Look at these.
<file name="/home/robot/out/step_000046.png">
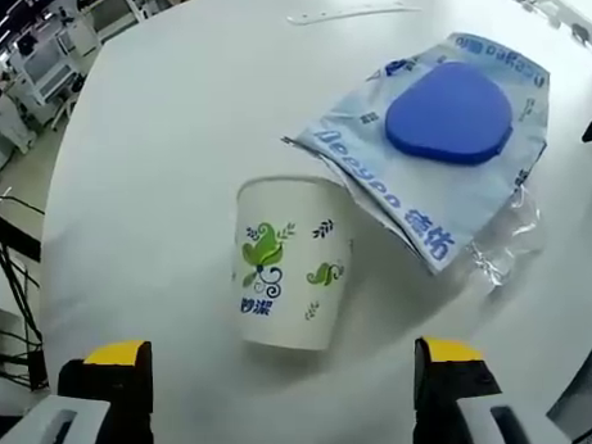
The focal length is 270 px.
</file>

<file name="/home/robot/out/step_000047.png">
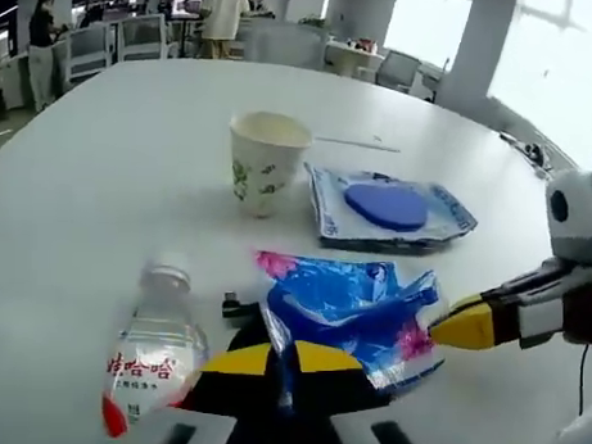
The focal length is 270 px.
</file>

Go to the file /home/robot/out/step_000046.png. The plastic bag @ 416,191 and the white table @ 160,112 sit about 30.6 cm from each other.
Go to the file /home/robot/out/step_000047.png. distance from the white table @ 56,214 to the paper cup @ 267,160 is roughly 22.1 cm
